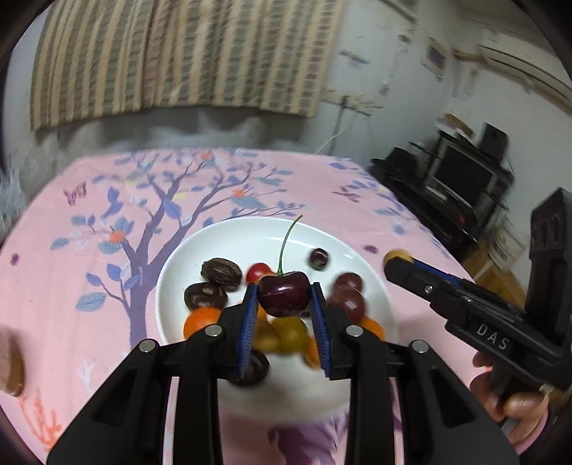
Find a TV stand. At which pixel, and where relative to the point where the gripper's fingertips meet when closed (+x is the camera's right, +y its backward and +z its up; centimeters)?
(439, 213), offset (76.1, -73.7, 14.1)

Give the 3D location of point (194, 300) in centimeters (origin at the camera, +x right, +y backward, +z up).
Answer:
(-8.1, -18.4, -5.9)

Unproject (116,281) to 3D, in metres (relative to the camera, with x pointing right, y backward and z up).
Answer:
(-0.197, -0.201, -0.054)

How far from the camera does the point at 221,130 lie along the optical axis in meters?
0.91

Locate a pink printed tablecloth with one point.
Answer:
(72, 232)

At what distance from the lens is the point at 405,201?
1.05 m

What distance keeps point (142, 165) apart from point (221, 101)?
51.2 centimetres

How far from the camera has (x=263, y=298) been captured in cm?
11.0

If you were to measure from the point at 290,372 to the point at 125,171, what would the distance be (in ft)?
1.62

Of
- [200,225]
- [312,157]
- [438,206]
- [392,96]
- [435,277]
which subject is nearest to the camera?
[435,277]

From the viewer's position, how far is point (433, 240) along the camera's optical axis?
1.376 feet

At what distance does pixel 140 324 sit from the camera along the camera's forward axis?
0.570ft

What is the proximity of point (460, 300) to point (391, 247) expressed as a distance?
1.005ft

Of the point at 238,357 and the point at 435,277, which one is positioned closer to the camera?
the point at 238,357

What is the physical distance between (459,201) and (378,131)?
69.2 centimetres

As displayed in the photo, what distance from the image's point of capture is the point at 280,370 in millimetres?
174

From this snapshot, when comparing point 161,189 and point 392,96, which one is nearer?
point 161,189

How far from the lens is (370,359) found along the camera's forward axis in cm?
6.0

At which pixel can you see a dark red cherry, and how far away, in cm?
(285, 298), 10.9 cm

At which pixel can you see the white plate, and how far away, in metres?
(232, 239), 0.280 metres

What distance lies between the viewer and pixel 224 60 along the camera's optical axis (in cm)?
63.4
